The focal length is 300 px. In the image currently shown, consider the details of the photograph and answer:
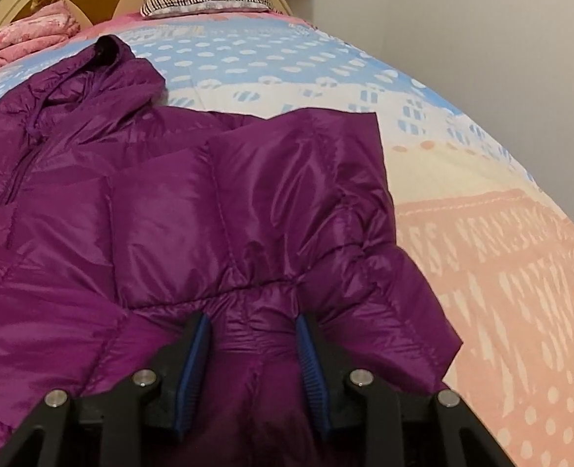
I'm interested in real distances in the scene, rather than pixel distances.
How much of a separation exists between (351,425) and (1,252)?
16.4cm

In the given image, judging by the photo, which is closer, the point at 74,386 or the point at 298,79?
the point at 74,386

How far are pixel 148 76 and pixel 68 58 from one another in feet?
0.508

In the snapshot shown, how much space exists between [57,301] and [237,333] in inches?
3.04

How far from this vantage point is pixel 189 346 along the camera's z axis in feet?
0.280

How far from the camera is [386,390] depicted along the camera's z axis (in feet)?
0.226

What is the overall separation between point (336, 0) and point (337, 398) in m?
1.771

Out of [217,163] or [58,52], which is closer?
[217,163]

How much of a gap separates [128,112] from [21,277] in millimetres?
153

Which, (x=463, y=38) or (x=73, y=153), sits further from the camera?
(x=463, y=38)

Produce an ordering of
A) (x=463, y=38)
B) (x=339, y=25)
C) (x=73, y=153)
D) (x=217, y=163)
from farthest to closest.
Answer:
(x=339, y=25) → (x=463, y=38) → (x=73, y=153) → (x=217, y=163)

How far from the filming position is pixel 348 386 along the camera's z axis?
7.2 centimetres

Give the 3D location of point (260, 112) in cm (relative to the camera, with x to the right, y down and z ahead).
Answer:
(-2.2, -11.1, 26.1)

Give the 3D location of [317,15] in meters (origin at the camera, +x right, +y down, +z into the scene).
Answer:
(0.205, -1.166, 1.312)

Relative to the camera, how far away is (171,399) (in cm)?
6.4

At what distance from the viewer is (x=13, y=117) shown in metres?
0.199

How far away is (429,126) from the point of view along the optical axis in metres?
0.282

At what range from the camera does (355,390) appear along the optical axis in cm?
7.0

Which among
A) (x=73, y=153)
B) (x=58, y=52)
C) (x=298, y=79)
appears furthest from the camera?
(x=58, y=52)

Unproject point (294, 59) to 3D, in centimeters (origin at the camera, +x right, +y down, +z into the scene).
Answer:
(1.9, -26.8, 41.3)

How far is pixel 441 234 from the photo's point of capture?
16.9 centimetres

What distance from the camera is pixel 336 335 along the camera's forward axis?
106mm

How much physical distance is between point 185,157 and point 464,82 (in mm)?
1336
